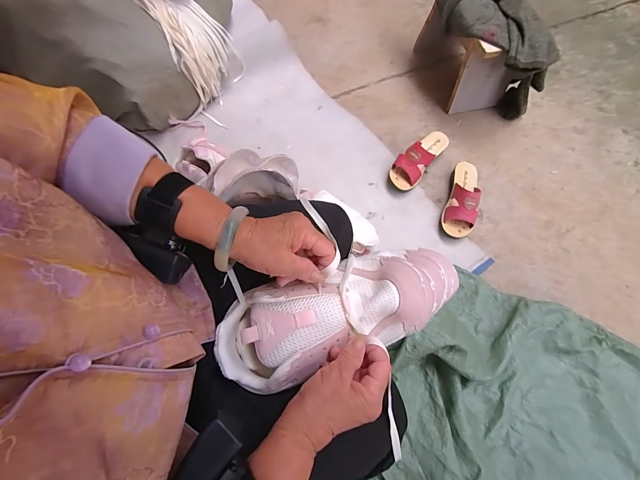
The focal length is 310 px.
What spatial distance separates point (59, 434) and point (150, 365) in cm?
5.6

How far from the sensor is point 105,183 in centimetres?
26.0

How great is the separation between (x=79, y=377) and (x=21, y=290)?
6.0 centimetres

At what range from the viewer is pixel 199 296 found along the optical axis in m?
0.357

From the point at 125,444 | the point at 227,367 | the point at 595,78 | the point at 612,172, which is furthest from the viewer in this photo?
the point at 595,78

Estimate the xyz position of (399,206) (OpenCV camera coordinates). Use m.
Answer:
(0.221, -0.092, 0.847)

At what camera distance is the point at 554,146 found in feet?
3.030

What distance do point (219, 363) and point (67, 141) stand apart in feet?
0.819

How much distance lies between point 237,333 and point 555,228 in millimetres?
878

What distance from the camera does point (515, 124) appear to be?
3.121 feet

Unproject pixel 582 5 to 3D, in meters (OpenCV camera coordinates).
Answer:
(0.974, -0.868, 1.138)

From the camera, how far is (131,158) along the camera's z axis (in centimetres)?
26.6

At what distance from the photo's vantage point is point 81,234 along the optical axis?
228 mm

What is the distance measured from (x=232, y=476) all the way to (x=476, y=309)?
2.125 feet

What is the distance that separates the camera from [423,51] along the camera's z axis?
1022 millimetres

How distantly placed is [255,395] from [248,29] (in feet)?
3.772

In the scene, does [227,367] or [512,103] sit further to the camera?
[512,103]

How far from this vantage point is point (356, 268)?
380 millimetres

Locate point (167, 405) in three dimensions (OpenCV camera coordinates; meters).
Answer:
(-0.114, 0.124, 0.229)

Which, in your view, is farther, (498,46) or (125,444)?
(498,46)

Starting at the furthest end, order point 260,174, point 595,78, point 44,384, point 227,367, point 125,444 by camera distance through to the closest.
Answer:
point 595,78
point 260,174
point 227,367
point 125,444
point 44,384

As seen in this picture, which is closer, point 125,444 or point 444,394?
point 125,444

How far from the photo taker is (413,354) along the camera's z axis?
617 mm
